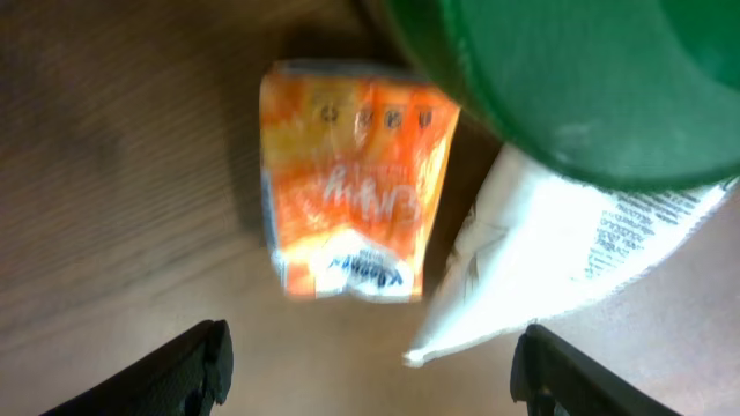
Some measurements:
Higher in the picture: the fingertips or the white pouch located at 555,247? The white pouch located at 555,247
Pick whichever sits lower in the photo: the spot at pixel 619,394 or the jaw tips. The spot at pixel 619,394
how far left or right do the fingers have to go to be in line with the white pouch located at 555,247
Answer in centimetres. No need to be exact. Right by 6 centimetres
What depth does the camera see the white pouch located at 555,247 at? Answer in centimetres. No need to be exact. 12 centimetres
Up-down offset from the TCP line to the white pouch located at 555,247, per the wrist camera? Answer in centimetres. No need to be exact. Up by 1 centimetre
